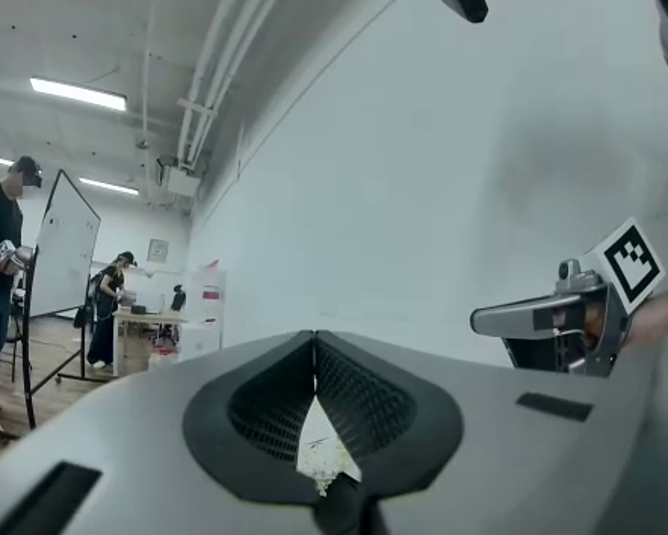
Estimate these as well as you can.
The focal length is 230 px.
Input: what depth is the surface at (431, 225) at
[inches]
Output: 19
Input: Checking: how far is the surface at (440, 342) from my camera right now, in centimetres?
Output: 45
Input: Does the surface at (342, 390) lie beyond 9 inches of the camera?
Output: nope
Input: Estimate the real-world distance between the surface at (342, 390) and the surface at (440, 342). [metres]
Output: 0.42
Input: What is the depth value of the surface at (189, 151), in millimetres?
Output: 2347
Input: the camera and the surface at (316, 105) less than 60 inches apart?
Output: yep
